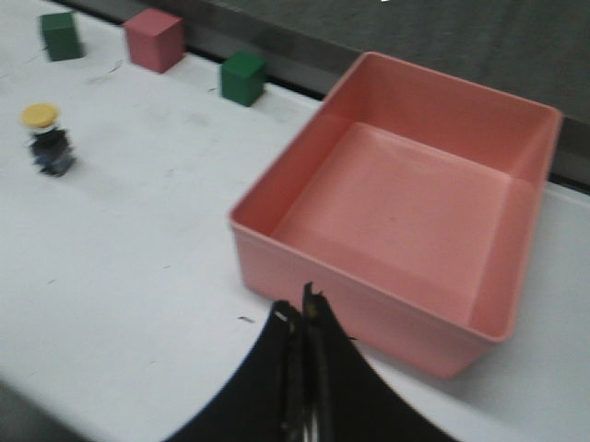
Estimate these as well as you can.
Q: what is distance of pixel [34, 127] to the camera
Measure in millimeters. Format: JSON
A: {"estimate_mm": 483}
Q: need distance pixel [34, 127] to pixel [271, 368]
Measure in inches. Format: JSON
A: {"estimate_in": 19.6}
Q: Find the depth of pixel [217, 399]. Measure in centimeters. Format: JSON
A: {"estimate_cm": 7.2}
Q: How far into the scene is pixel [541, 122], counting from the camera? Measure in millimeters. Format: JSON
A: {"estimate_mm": 513}
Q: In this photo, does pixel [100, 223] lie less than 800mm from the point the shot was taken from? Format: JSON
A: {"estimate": true}
